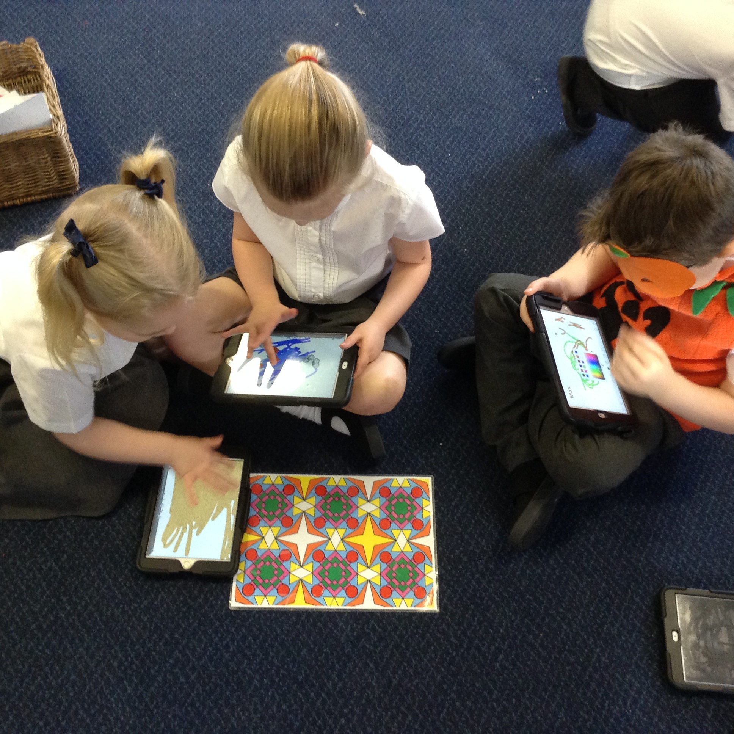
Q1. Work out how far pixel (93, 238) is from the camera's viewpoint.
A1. Approx. 101 cm

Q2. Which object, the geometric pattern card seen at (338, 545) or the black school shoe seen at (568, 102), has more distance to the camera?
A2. The black school shoe

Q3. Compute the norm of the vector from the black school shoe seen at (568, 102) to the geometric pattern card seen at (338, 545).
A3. Approx. 88 cm

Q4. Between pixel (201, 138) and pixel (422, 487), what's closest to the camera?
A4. Pixel (422, 487)

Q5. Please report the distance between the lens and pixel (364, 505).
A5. Approx. 135 cm

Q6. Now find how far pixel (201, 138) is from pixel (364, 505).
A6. Approx. 74 cm

